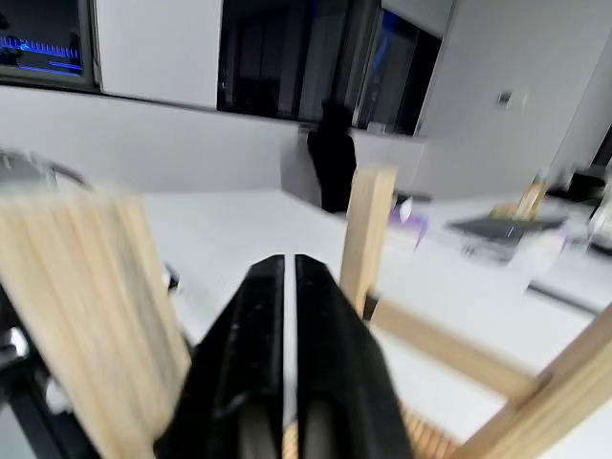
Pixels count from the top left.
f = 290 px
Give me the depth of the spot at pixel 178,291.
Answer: 0.390 meters
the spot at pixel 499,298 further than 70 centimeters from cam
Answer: Nope
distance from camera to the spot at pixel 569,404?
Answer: 0.114 meters
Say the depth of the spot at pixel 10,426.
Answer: 0.209 meters
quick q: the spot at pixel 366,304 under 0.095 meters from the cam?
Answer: Nope
